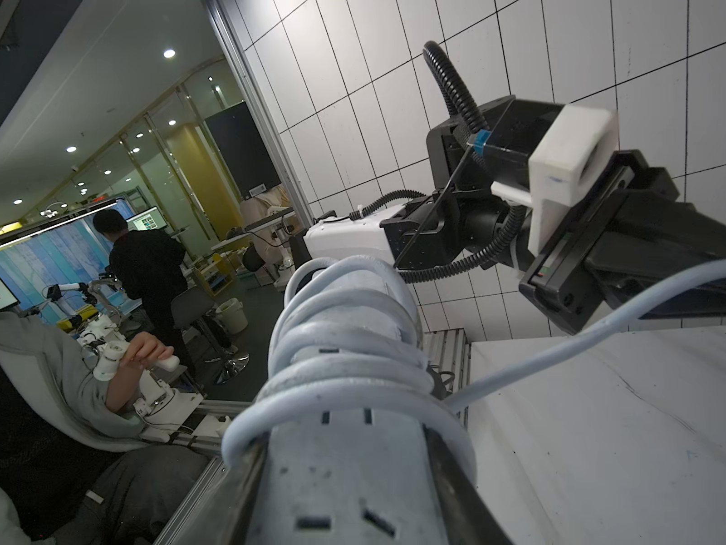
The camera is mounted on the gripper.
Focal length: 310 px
Prompt: Depth of the spot at (36, 319) from the viewer?
Response: The depth is 28.8 in.

Prompt: If I'm looking through this camera, how far away is the spot at (508, 65)?
Response: Its depth is about 20.8 in.

Prompt: Determine whether the spot at (101, 394) or the spot at (376, 47) is closer to the camera.
Response: Going with the spot at (376, 47).

Prompt: Give the depth of the spot at (439, 226) relative to the camera.
Response: 10.9 in.

